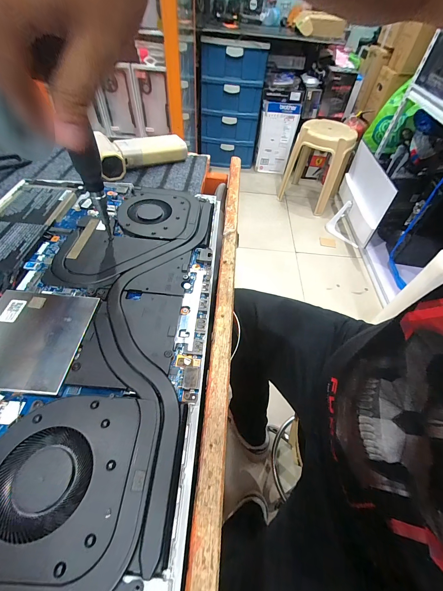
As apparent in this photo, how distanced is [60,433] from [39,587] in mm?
62

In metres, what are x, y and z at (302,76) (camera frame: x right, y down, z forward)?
(0.547, -1.474, 1.708)

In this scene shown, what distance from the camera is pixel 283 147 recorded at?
1.969m

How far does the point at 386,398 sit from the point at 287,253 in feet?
4.314

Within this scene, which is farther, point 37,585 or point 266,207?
point 266,207

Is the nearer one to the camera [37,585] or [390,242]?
[37,585]

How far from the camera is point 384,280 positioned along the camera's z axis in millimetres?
1341

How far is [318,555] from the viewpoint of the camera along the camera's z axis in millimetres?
295

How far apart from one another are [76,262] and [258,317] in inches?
14.76

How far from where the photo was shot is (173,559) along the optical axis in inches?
5.02

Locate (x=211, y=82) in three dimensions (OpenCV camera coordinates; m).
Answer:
(-0.068, -1.403, 1.670)

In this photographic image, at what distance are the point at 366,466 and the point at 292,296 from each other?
3.726 feet

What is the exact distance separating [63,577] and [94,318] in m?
0.140

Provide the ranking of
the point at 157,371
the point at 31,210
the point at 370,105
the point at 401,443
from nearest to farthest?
the point at 157,371, the point at 401,443, the point at 31,210, the point at 370,105

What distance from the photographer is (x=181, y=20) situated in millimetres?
1382

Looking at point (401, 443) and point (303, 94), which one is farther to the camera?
point (303, 94)

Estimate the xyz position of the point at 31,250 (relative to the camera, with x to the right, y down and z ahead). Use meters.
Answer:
(-0.182, -0.043, 0.243)

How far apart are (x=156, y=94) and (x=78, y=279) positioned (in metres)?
0.800

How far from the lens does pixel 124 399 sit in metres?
0.162

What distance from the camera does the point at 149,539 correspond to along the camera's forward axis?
4.93 inches

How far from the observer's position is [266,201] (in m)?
1.833

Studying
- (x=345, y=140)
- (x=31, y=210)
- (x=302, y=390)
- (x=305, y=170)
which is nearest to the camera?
(x=31, y=210)

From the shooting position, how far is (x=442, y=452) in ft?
0.621
